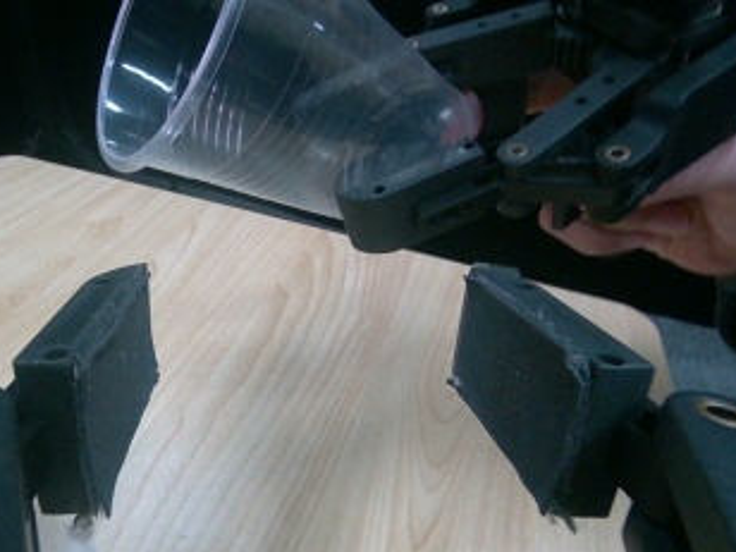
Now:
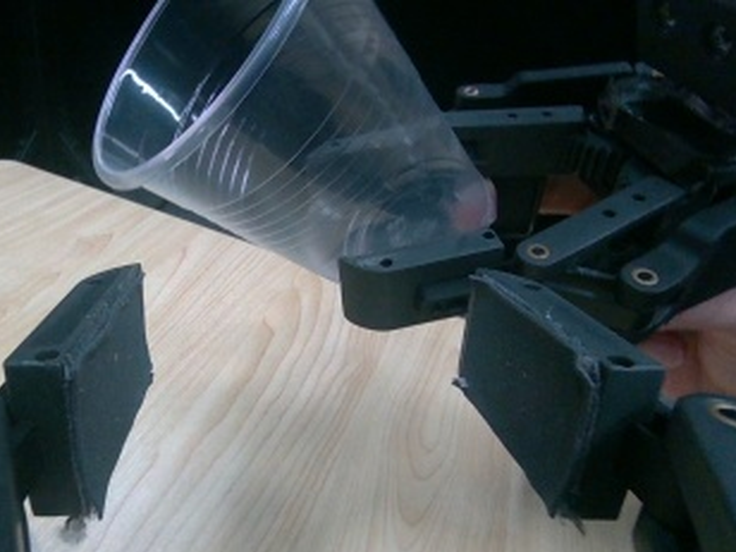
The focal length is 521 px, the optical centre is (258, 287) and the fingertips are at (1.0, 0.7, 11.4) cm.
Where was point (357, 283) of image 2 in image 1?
[356, 211]
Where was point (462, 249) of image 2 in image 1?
[446, 164]
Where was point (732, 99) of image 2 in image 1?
out of view
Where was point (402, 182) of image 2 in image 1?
[387, 112]
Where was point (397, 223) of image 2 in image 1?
[389, 150]
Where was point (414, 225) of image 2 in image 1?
[405, 150]
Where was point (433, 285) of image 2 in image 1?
[426, 201]
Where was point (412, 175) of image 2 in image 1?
[394, 104]
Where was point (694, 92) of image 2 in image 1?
out of view
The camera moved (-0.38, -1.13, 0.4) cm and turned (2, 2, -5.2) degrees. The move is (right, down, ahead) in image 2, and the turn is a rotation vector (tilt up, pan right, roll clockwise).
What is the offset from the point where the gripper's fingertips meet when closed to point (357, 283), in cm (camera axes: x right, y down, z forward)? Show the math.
Same point in image 1: (356, 211)
Lens distortion: small
Corrected for the turn = (356, 211) rotated by (-2, -2, 5.2) degrees = (343, 238)
Shift in y = 238 - 283 = -45 px
Pixels from centre = 238 - 287 = -49 px
Depth = (focal length * move down - pixels from centre * move ahead) / shift = (521 * (-1.13) - (-49) * 0.4) / (-45) = (-588.73 - (-19.6)) / (-45) = -569.13 / (-45) = 12.6 cm
Right of the camera = (x - centre x) * depth / focal length = (357 - 258) * 12.6 / 521 = 2.4 cm
Down from the camera = (y - centre y) * depth / focal length = (283 - 287) * 12.6 / 521 = -0.1 cm
From the fingertips = (right, down, depth) - fingertips = (2.4, -0.1, 12.6) - (1.0, 0.7, 11.4) = (1.4, -0.8, 1.2) cm
Between the fingers? maybe
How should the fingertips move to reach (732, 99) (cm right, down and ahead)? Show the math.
Same point in image 1: out of view, so can't triangulate
Depth ~ 13.4 cm
Right of the camera = (x - centre x) * depth / focal length = (732 - 258) * 13.4 / 521 = 12.2 cm
Down from the camera = (y - centre y) * depth / focal length = (99 - 287) * 13.4 / 521 = -4.8 cm
From the fingertips = (right, down, depth) - fingertips = (12.2, -4.8, 13.4) - (1.0, 0.7, 11.4) = (11.2, -5.5, 2.0) cm
Between the fingers? no
